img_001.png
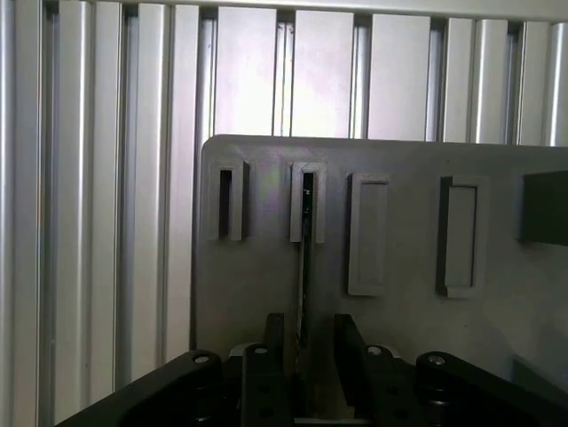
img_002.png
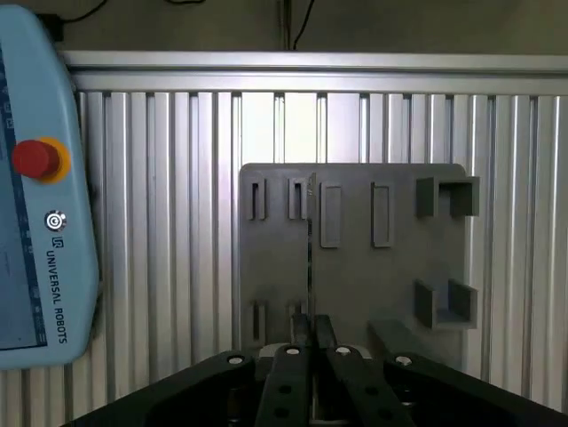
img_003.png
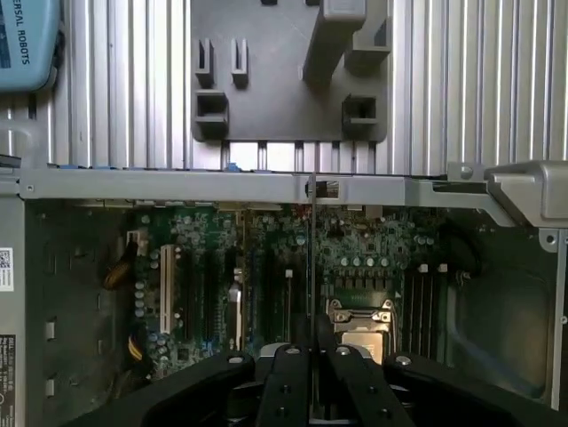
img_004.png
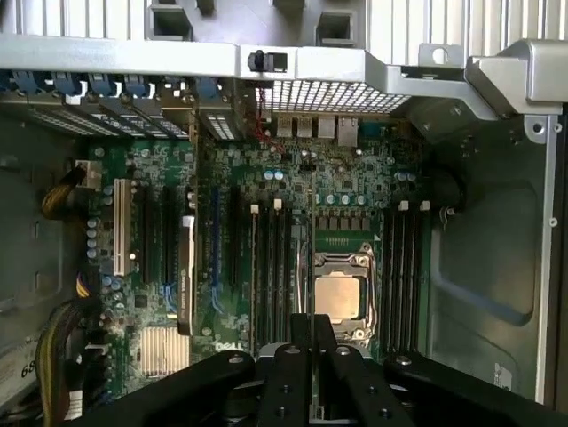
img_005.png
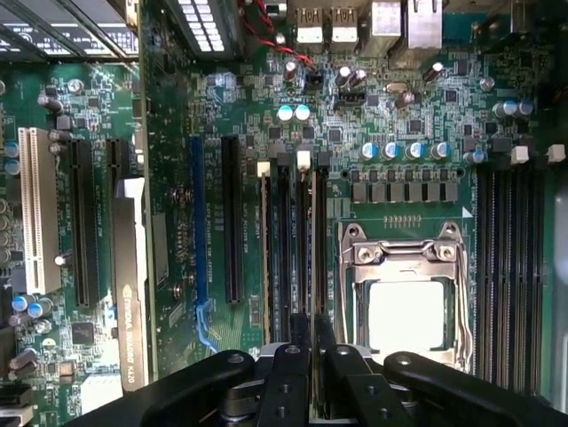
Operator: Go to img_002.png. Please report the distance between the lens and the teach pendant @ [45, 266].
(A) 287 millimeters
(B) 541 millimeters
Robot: (A)
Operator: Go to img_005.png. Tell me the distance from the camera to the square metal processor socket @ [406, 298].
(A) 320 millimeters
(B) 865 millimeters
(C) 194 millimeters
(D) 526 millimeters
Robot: (C)
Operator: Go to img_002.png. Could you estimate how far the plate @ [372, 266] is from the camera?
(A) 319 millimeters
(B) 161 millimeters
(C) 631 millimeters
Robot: (A)
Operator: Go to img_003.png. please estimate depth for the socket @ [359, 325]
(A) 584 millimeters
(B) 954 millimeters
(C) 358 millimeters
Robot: (C)
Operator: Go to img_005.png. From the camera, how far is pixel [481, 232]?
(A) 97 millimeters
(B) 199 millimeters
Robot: (B)
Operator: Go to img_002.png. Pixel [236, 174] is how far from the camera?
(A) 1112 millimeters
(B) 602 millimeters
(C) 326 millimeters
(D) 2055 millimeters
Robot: (C)
